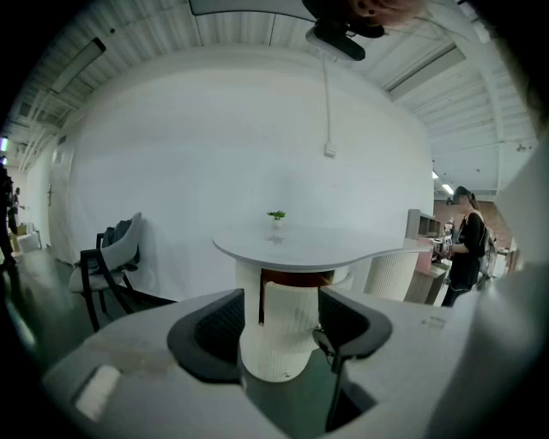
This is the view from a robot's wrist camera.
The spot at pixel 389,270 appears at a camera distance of 572 millimeters.
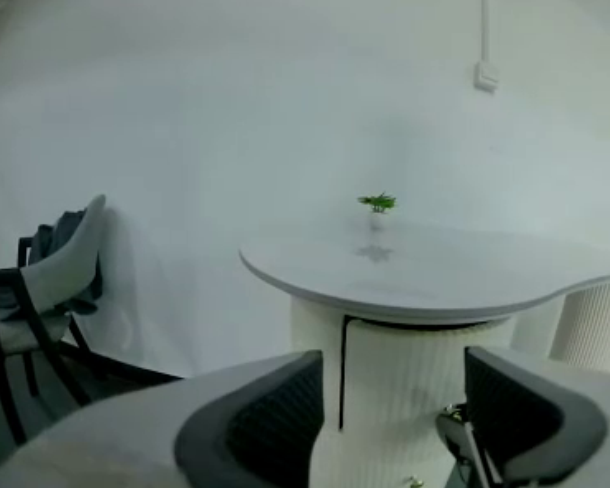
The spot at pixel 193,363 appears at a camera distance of 937 millimeters.
